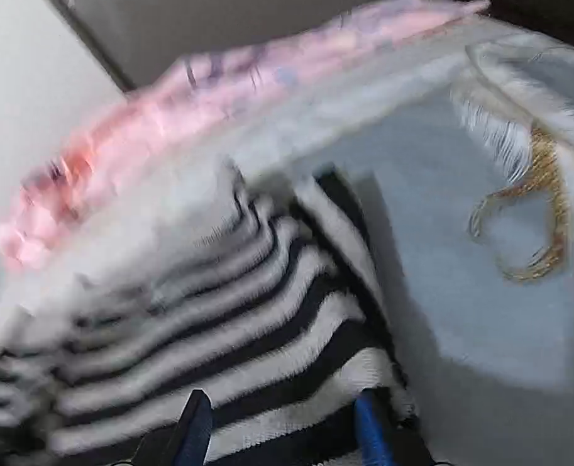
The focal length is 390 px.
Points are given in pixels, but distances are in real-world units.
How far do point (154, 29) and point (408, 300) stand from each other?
782mm

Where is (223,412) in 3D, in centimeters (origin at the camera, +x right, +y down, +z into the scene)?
(-2.8, 7.7, 15.4)

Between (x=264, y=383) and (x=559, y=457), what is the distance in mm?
125

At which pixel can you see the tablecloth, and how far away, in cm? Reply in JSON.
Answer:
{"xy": [565, 346], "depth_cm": 12.4}

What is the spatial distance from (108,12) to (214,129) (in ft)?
1.51

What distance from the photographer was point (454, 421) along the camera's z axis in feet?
0.42

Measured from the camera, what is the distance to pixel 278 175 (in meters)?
0.34

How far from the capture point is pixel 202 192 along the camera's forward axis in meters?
0.39

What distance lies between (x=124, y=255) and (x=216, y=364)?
0.26 m

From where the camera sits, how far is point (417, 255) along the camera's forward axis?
199mm

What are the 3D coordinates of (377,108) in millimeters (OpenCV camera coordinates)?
(81, -115, 336)

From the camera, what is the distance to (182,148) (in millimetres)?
542

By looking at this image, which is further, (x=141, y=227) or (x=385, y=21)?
(x=385, y=21)

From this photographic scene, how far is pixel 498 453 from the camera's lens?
110mm

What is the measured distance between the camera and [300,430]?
0.13 metres

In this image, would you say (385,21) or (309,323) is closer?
(309,323)

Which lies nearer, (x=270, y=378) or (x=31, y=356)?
(x=270, y=378)

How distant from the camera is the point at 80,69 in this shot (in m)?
0.70
